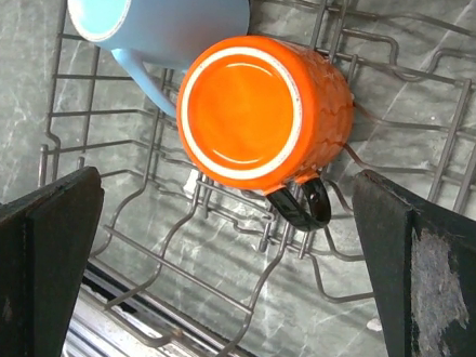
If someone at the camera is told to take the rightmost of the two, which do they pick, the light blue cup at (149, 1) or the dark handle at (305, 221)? the dark handle
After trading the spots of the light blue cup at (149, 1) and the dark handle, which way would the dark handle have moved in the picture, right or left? left
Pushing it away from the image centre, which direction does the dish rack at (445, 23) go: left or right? right
